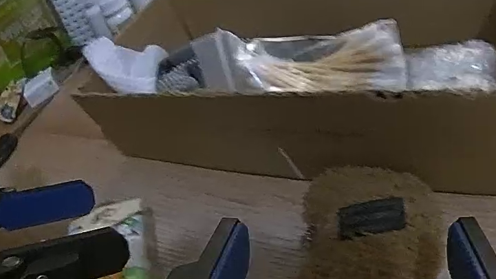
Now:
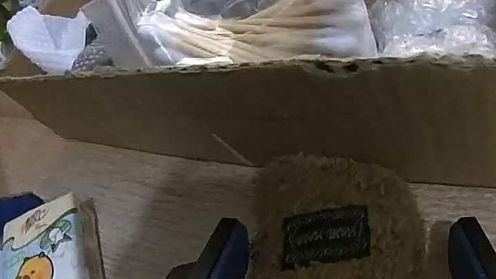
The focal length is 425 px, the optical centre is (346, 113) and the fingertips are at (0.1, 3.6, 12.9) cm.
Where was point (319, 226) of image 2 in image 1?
[367, 211]
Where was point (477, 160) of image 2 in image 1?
[478, 170]
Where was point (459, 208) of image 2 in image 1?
[463, 209]
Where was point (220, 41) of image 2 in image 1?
[295, 78]
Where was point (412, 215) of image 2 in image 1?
[433, 206]
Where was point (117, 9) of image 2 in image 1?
[220, 46]
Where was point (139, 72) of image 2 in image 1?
[230, 94]
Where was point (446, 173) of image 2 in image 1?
[457, 182]
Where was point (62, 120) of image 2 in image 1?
[134, 135]
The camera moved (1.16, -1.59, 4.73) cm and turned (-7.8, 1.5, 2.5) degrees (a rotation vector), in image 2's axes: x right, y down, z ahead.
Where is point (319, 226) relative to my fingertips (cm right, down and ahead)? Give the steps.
Match in image 1: (367, 211)
Lens distortion: small
Without the rotation = (367, 211) rotated by (7.8, -1.5, -2.5) degrees = (358, 151)
Shift in y = 151 − 226 = -75 px
Pixels from centre = 151 − 113 = 38 px
Depth = (focal length × move down − pixels from centre × move ahead) / shift = (425 × (-1.59) − 38 × 4.73) / (-75) = (-675.75 − 179.74) / (-75) = -855.49 / (-75) = 11.4 cm
Right of the camera = (x − centre x) × depth / focal length = (319 − 346) × 11.4 / 425 = -0.7 cm
Down from the camera = (y − centre y) × depth / focal length = (226 − 113) × 11.4 / 425 = 3.0 cm
From the fingertips = (right, down, depth) − fingertips = (-0.7, 3.0, 11.4) − (0.1, 3.6, 12.9) = (-0.8, -0.6, -1.5) cm
Between the fingers? yes
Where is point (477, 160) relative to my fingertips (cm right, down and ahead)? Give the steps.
Match in image 1: (478, 170)
Lens distortion: small
Without the rotation = (478, 170) rotated by (7.8, -1.5, -2.5) degrees = (466, 106)
Shift in y = 106 − 160 = -54 px
Pixels from centre = 106 − 113 = -7 px
Depth = (focal length × move down − pixels from centre × move ahead) / shift = (425 × (-1.59) − (-7) × 4.73) / (-54) = (-675.75 − (-33.11)) / (-54) = -642.64 / (-54) = 11.9 cm
Right of the camera ≈ 3.8 cm
Down from the camera ≈ 1.4 cm
From the fingertips = (right, down, depth) − fingertips = (3.8, 1.4, 11.9) − (0.1, 3.6, 12.9) = (3.7, -2.2, -1.0) cm
Between the fingers? no
